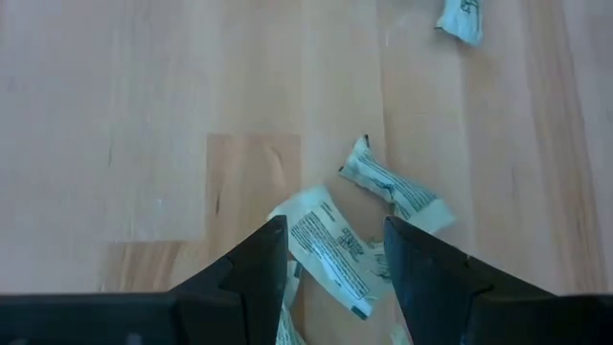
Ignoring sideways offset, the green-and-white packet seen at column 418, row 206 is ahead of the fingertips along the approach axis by four centimetres.
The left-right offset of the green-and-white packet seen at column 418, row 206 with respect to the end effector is four centimetres right.
